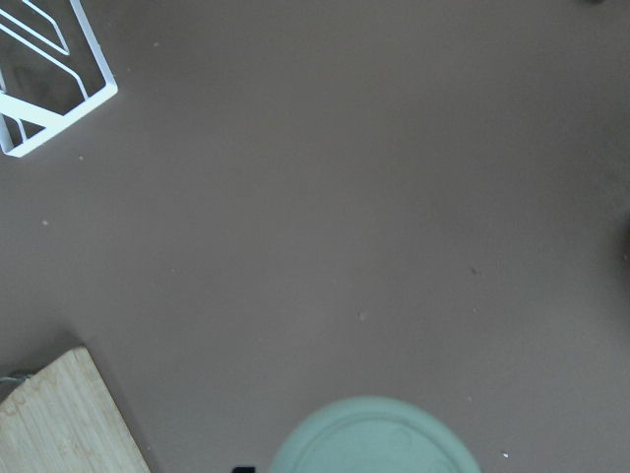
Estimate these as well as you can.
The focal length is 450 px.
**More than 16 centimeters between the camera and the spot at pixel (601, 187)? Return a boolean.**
true

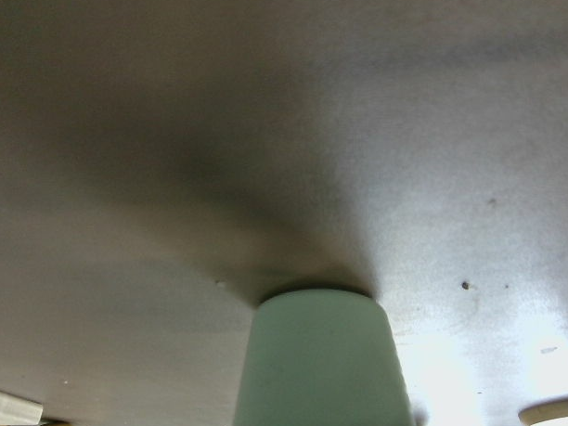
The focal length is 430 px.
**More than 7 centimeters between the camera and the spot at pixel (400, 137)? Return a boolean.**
true

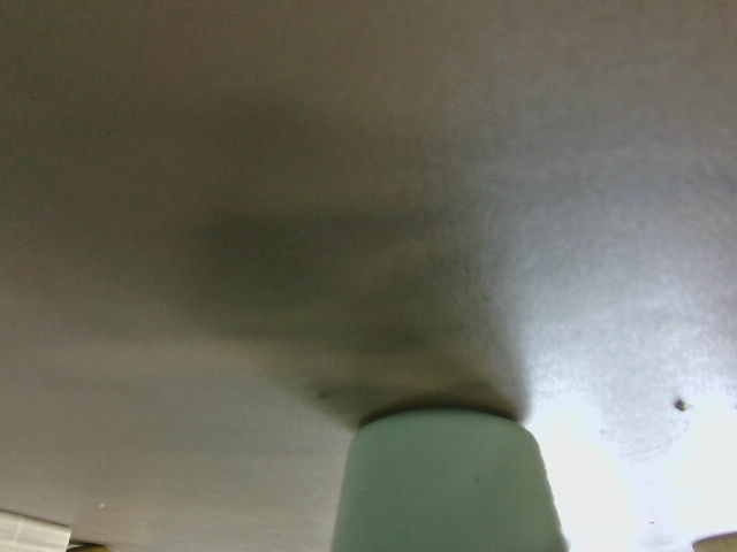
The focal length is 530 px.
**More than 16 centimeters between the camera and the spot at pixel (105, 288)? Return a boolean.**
false

